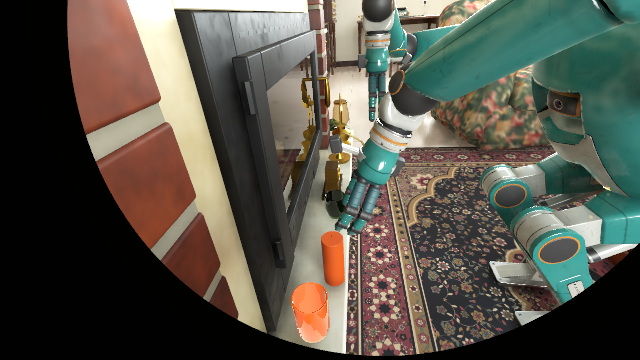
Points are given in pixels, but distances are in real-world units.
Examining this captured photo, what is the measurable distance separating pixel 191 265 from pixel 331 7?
476.8 centimetres

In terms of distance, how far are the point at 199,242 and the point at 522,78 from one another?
2.064 m

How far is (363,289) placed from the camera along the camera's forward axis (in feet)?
3.295

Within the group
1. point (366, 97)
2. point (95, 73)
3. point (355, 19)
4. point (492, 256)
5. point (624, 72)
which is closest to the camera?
point (95, 73)

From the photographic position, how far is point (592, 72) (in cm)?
48.2

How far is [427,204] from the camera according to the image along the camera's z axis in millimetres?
1412

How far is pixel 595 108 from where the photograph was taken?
49.9 cm

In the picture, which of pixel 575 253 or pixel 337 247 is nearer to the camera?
pixel 337 247

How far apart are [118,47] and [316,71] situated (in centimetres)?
76.4

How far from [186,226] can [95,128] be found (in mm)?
93

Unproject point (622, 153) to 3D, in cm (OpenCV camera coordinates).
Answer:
(55.8, -4.9, 50.9)

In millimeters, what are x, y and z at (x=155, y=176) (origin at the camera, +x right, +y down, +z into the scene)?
(-99, -2, 166)

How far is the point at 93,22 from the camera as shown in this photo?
0.418ft

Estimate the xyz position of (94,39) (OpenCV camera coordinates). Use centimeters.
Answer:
(-10.4, -6.5, 12.8)

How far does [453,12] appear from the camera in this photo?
2049 millimetres

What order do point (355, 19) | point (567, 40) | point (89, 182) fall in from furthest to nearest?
point (355, 19) → point (567, 40) → point (89, 182)

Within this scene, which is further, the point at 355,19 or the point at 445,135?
the point at 355,19

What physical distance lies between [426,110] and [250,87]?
9.13 inches

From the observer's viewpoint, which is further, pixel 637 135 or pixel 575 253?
pixel 575 253

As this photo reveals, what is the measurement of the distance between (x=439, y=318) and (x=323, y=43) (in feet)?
3.349

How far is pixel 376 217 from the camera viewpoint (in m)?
1.351

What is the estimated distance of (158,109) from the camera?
173mm

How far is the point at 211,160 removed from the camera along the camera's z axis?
30.7cm
